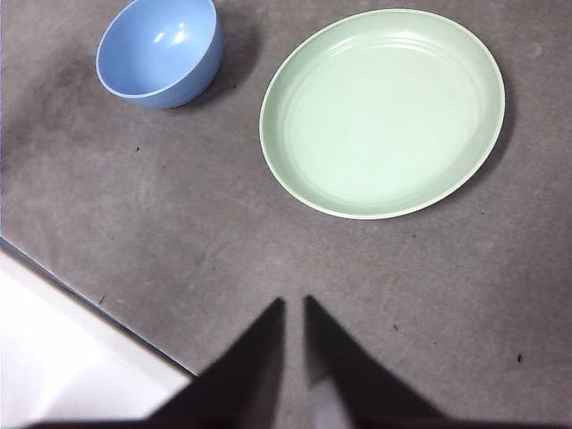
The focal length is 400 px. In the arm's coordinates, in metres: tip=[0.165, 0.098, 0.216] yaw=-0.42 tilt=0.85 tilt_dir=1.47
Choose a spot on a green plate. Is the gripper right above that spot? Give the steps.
Green plate: pixel (382, 113)
Spot straight below the gripper: (381, 359)
Error right in the picture ≈ 0.018 m
Error up in the picture ≈ 0.204 m
Picture right, in the arm's axes = (cos(yaw), sin(yaw)) = (cos(-0.42), sin(-0.42)) = (0.913, -0.408)
Picture up, in the arm's axes = (-sin(yaw), cos(yaw)) = (0.408, 0.913)
Move = error right × picture right + error up × picture up = 0.018 × (0.913, -0.408) + 0.204 × (0.408, 0.913) = (0.100, 0.179) m
Target = tip + move = (0.165, 0.098) + (0.100, 0.179) = (0.265, 0.277) m
Distance to move = √(0.100² + 0.179²) = 0.205 m
Lined up (within 0.02 m)? 0.205 ≥ 0.02, so no
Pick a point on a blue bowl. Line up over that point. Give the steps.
Blue bowl: pixel (159, 51)
Spot straight below the gripper: (381, 359)
Error right in the picture ≈ -0.214 m
Error up in the picture ≈ 0.325 m
Picture right, in the arm's axes = (cos(yaw), sin(yaw)) = (cos(-0.42), sin(-0.42)) = (0.913, -0.408)
Picture up, in the arm's axes = (-sin(yaw), cos(yaw)) = (0.408, 0.913)
Move = error right × picture right + error up × picture up = -0.214 × (0.913, -0.408) + 0.325 × (0.408, 0.913) = (-0.063, 0.384) m
Target = tip + move = (0.165, 0.098) + (-0.063, 0.384) = (0.102, 0.482) m
Distance to move = √((-0.063)² + 0.384²) = 0.389 m
Lined up before the move (within 0.02 m)? 0.389 ≥ 0.02, so no
